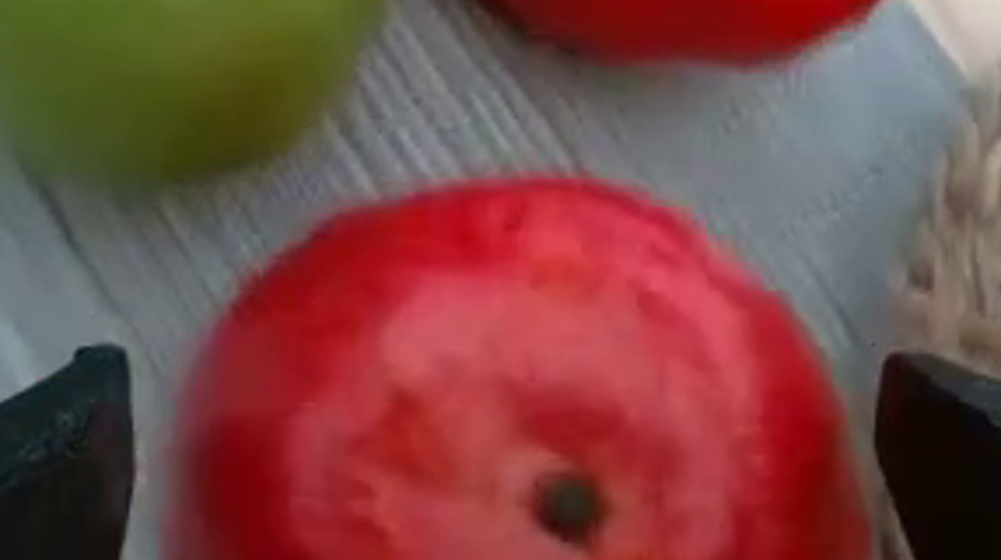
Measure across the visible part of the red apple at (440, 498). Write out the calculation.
Physical size ≈ 6.6 cm
Endpoints: (173, 498), (859, 498)
Size in pixels = 859 − 173 = 686 px
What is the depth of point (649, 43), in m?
0.187
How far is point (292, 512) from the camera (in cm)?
9.9
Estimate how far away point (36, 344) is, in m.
0.158
